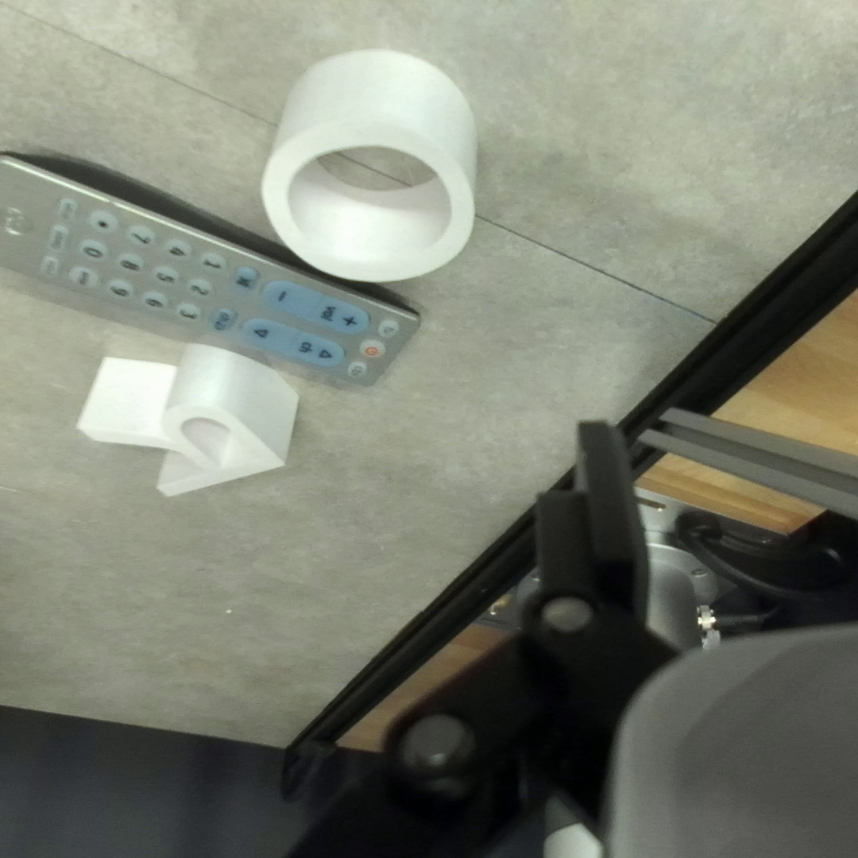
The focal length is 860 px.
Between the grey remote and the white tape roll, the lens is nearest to the white tape roll.
